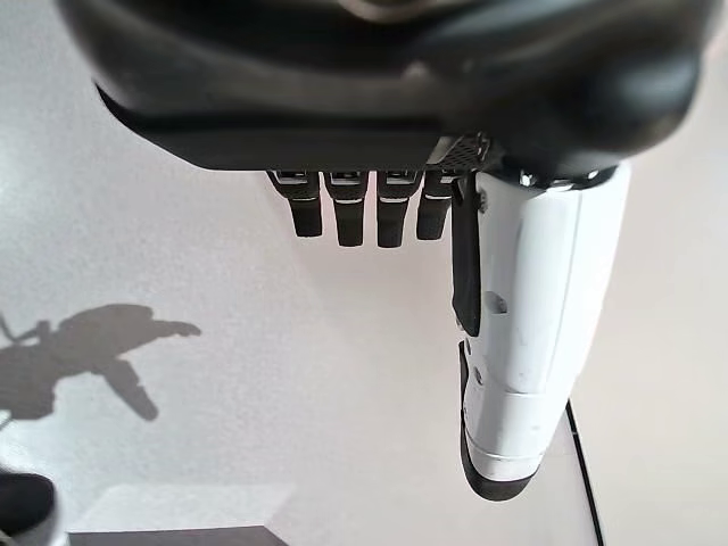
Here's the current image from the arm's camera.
[request] Which is nearer to us in this shot, the surface at column 702, row 389 or the surface at column 447, row 485? Use a full sentence.
[reply] Looking at the surface at column 702, row 389 and the surface at column 447, row 485, the camera sits closer to the surface at column 447, row 485.
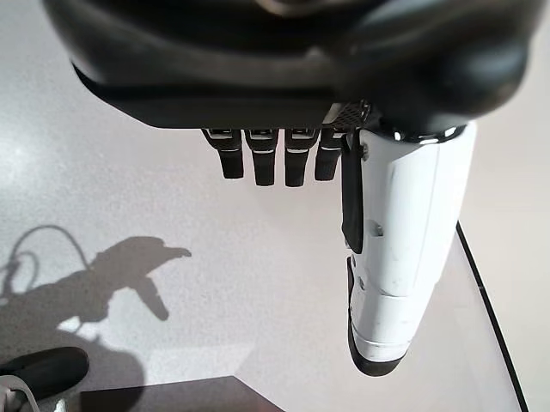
[request] Which is nearer to us in this shot, the surface at column 106, row 300 or the surface at column 459, row 308? Use a full sentence.
[reply] Looking at the surface at column 106, row 300 and the surface at column 459, row 308, the camera sits closer to the surface at column 106, row 300.
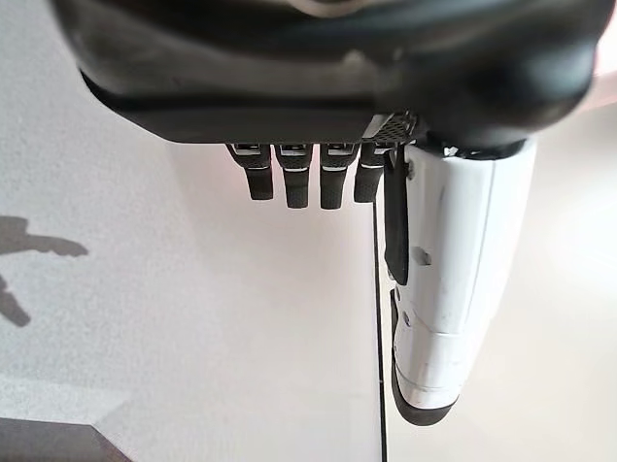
[request] Which is nearer to us in this shot, the surface at column 19, row 112 or the surface at column 234, row 448? Use a full sentence.
[reply] Looking at the surface at column 19, row 112 and the surface at column 234, row 448, the camera sits closer to the surface at column 19, row 112.
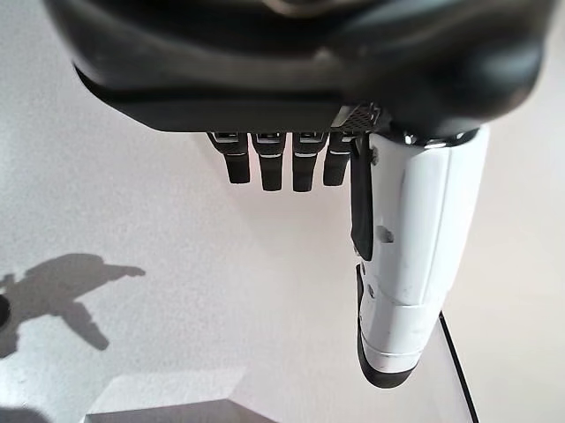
[request] Which is nearer to us in this shot, the surface at column 82, row 101 or the surface at column 65, row 373? Use a full sentence.
[reply] Looking at the surface at column 82, row 101 and the surface at column 65, row 373, the camera sits closer to the surface at column 65, row 373.
